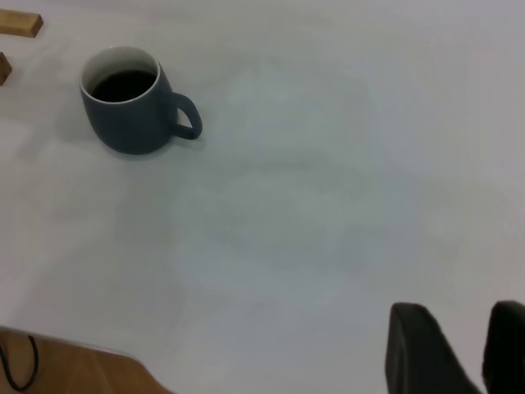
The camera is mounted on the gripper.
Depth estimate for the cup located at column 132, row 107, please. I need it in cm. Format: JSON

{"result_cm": 51.5}

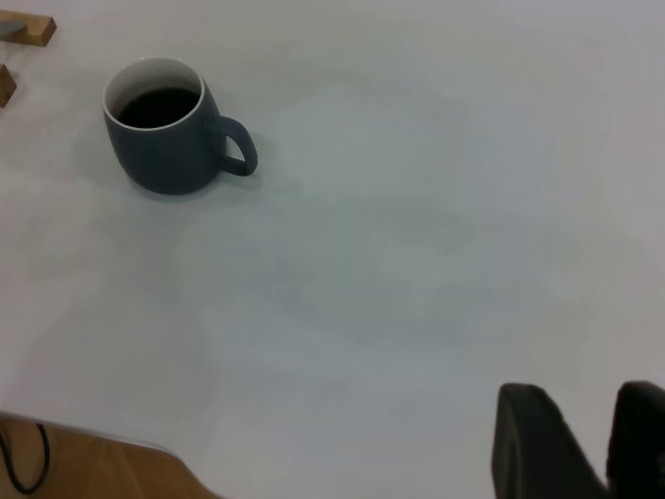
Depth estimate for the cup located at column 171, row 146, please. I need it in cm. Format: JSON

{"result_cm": 52.4}

